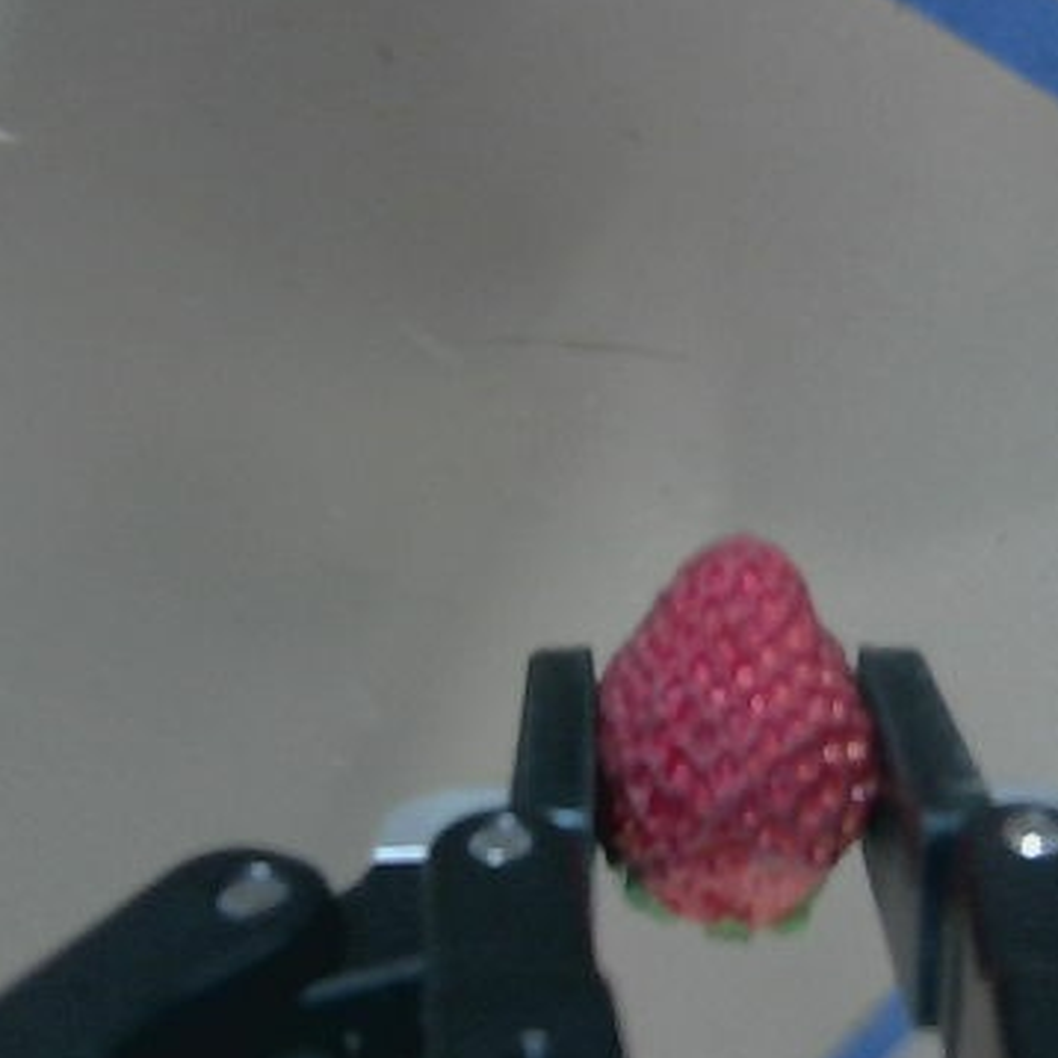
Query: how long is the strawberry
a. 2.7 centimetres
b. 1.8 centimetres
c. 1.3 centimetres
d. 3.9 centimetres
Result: d
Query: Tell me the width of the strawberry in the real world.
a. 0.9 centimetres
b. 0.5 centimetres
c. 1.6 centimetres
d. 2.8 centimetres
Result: d
